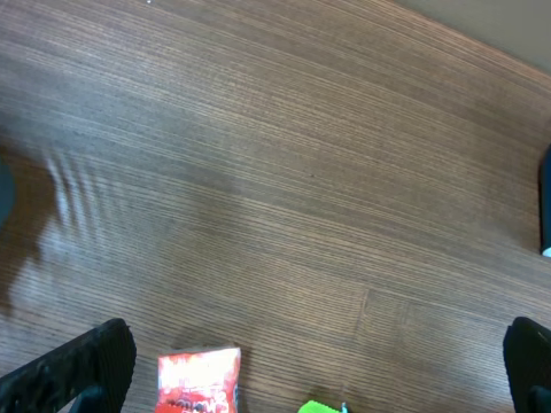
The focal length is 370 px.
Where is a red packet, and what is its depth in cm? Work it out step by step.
Pixel: (199, 374)
Opposite edges: (158, 380), (237, 380)
Span in the image = 237 − 158 = 79 px
Actual span ≈ 4.8 cm
Depth = focal length × actual span ÷ span in the image = 370 × 4.8 ÷ 79 = 22.5 cm
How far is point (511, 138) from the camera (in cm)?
37.5
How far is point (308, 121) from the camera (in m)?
0.329
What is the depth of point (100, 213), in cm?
27.4
